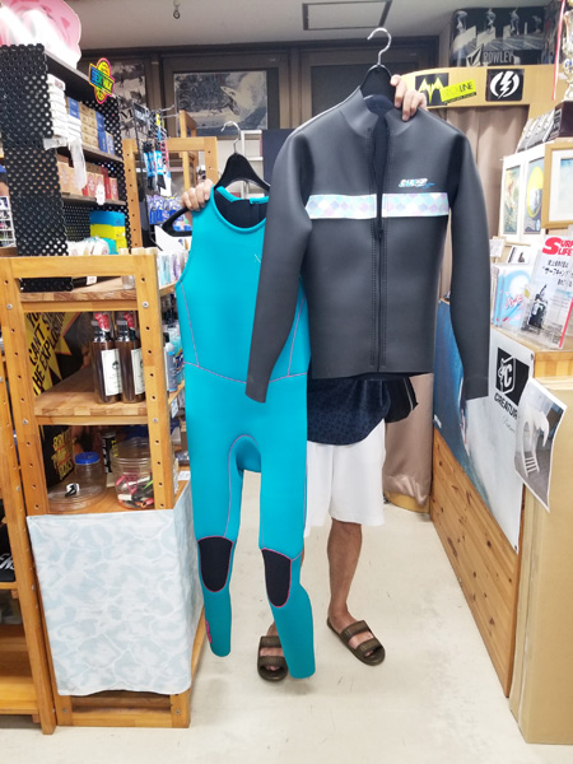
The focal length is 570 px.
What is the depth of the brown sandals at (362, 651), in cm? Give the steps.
Edge pixels: (327, 619), (367, 665)
True size ≈ 23.1 cm
Apparent size = √((367 − 327)² + (665 − 619)²) = 61 px
Distance from the camera = focal length × true size / apparent size = 570 × 23.1 / 61 = 215.9 cm
